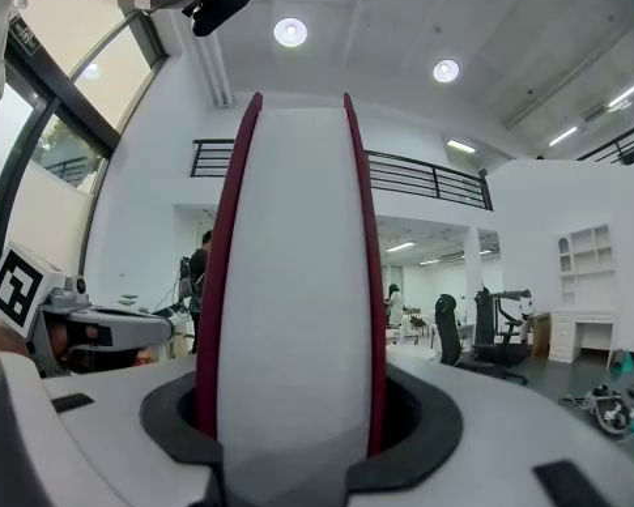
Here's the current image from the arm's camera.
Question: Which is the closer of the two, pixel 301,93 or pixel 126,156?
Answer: pixel 126,156

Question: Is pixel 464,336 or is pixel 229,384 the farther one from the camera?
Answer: pixel 464,336

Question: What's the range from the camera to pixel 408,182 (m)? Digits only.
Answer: 3.61

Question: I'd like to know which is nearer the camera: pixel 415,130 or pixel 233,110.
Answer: pixel 233,110

